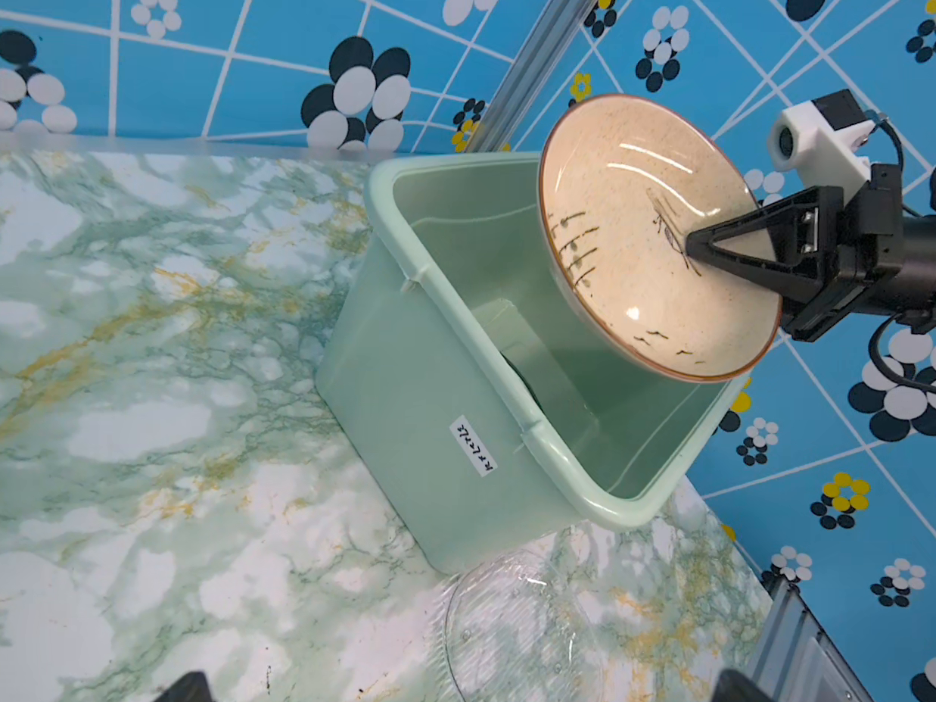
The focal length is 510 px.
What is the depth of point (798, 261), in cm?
30.6
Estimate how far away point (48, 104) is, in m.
0.426
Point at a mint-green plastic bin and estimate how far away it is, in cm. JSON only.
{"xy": [455, 314], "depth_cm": 28.0}
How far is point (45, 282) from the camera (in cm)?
35.8
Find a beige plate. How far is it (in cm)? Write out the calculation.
Pixel: (645, 243)
Opposite edges: (613, 95), (697, 383)
Span in the image = √((697 − 613)² + (383 − 95)²) = 300 px
Actual span ≈ 17.2 cm
Distance from the camera = focal length × actual span / span in the image = 510 × 17.2 / 300 = 29.2 cm
